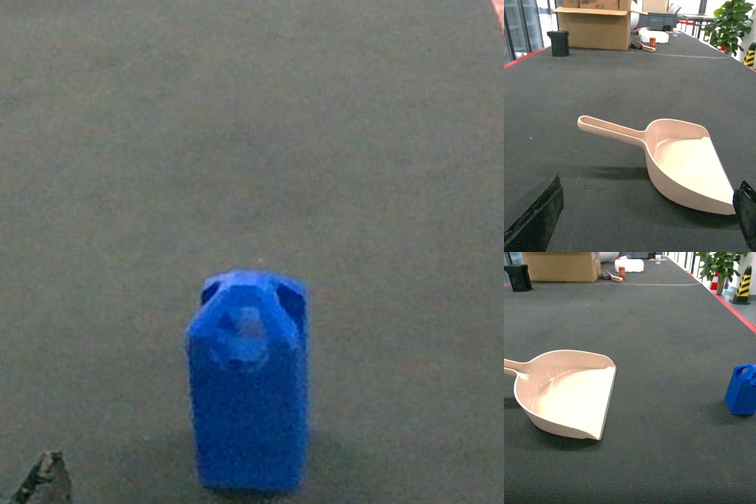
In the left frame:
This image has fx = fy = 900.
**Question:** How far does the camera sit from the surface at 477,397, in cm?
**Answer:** approximately 44.2 cm

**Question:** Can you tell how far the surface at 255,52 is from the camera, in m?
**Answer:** approximately 0.995 m

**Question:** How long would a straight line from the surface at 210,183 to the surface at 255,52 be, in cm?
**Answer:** approximately 35.0 cm

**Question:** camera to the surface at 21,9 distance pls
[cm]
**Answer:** approximately 115.4 cm

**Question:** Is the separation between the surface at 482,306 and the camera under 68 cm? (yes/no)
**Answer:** yes

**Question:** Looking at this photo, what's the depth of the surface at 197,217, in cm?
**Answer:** approximately 64.1 cm

